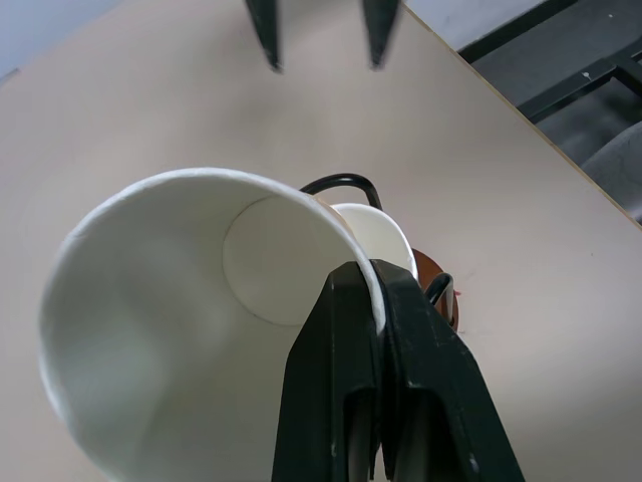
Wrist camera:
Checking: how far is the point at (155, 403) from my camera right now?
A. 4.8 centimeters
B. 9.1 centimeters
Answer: B
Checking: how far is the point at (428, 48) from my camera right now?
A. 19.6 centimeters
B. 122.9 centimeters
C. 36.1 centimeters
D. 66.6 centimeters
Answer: C
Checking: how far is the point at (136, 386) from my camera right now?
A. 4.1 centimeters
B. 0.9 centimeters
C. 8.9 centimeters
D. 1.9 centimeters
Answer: C
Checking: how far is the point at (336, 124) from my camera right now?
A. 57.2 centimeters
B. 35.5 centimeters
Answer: B
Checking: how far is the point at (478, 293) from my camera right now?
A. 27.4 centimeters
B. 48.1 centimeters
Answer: A
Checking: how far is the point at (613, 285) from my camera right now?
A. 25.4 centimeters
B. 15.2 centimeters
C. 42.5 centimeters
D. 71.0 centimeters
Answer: A
